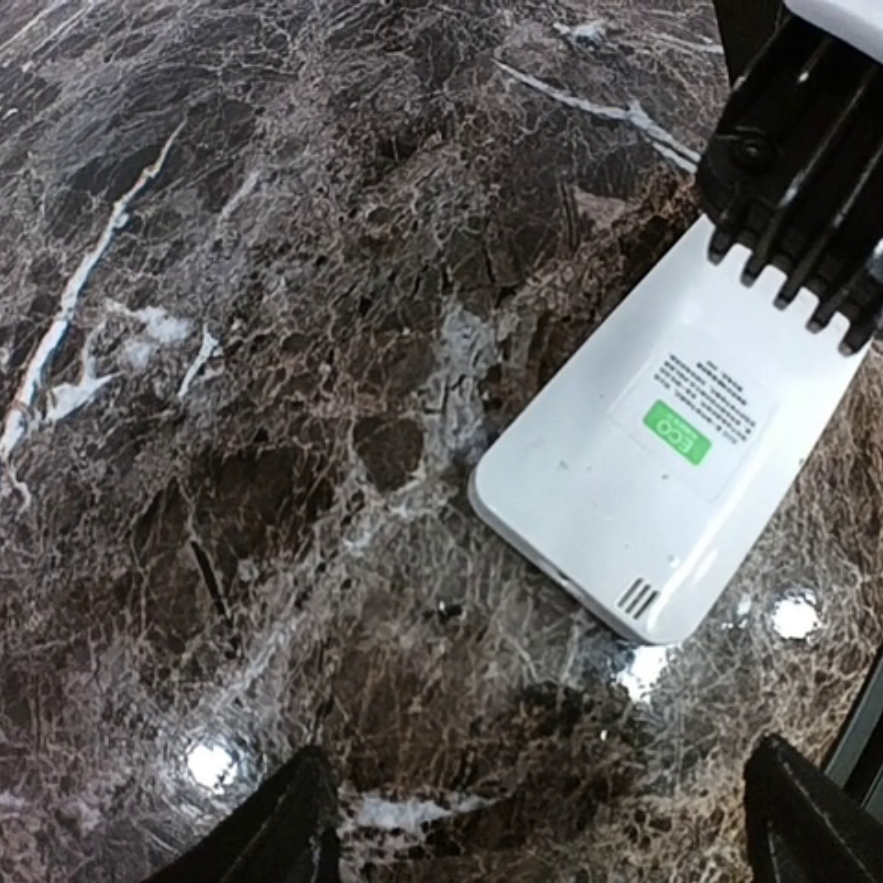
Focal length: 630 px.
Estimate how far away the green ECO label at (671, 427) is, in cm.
13.1
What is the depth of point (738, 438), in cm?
12.9
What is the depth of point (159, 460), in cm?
12.7
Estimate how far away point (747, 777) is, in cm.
9.2
